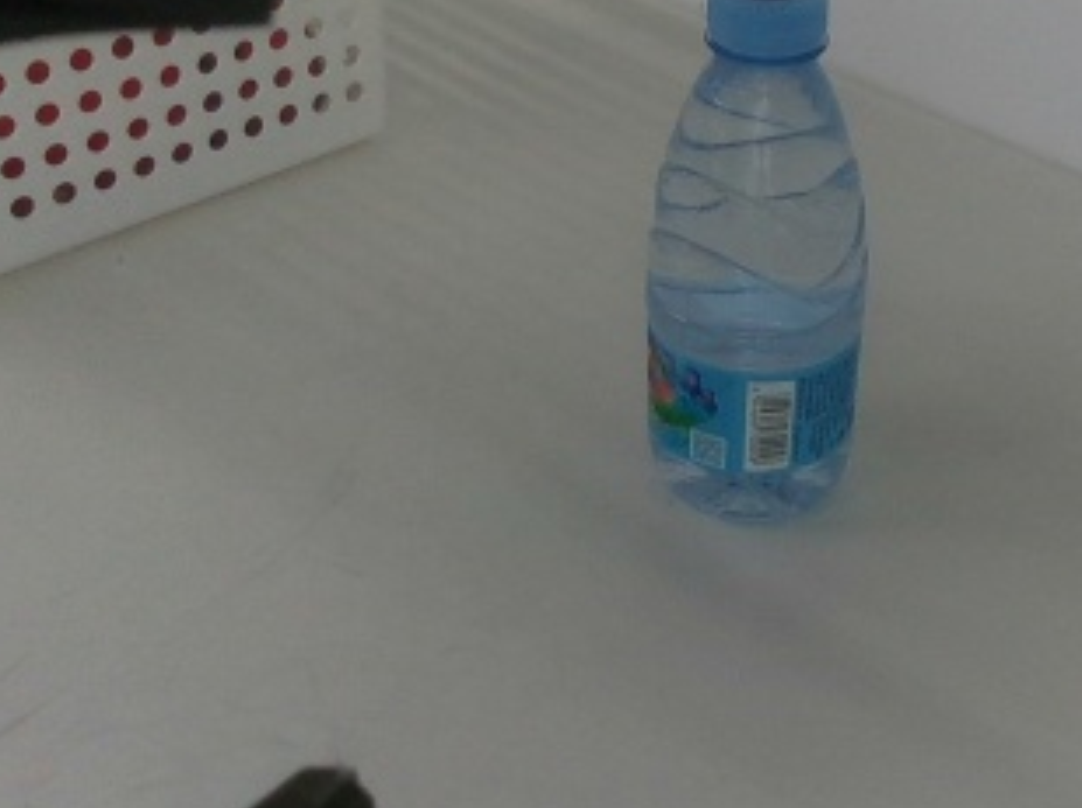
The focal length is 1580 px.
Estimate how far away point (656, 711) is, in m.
0.43
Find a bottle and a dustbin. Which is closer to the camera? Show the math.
Bottle: pixel (761, 264), depth: about 42.7 cm
Dustbin: pixel (47, 120), depth: about 54.7 cm
Compare the depths: 42.7 < 54.7
Answer: bottle
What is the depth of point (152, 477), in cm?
49.4
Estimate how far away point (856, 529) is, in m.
0.49
